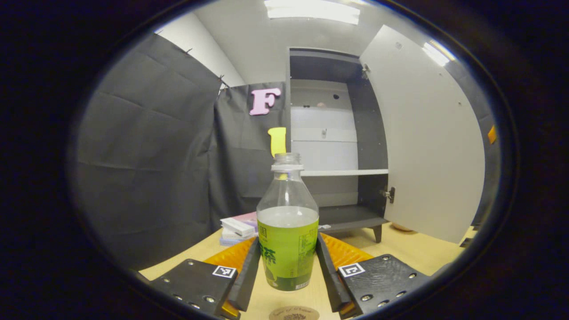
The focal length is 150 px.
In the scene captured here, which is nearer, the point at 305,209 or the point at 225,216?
the point at 305,209

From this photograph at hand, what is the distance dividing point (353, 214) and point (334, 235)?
15.9 cm

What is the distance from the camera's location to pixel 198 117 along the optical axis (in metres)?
0.92

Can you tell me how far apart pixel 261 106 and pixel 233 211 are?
1033 millimetres

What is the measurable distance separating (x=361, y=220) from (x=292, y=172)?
17.28 inches

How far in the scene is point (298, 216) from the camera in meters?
0.11

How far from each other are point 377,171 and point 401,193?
0.385 ft

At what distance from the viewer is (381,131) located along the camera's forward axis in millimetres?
447

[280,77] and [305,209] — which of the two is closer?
[305,209]

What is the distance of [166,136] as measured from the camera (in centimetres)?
62.6

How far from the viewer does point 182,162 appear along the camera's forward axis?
0.76 meters

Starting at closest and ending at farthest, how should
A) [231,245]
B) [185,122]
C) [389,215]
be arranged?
[389,215]
[231,245]
[185,122]

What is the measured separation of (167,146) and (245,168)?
23.04 inches

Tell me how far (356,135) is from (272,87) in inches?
38.81

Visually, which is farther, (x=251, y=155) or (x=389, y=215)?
(x=251, y=155)

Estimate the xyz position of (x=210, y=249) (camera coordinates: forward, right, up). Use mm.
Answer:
(396, -283, -387)

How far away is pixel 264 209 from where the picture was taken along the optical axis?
116 millimetres

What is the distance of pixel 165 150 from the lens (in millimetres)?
623

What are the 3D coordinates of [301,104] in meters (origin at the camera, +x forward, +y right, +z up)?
(0.721, 0.097, 0.354)

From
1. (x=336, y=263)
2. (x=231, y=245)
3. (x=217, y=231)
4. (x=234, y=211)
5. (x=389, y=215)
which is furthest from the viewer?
(x=234, y=211)

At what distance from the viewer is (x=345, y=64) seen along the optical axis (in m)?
0.50

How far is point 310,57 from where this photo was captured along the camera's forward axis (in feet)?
1.60

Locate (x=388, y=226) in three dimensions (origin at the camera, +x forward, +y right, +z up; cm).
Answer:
(49.9, 52.7, -37.6)
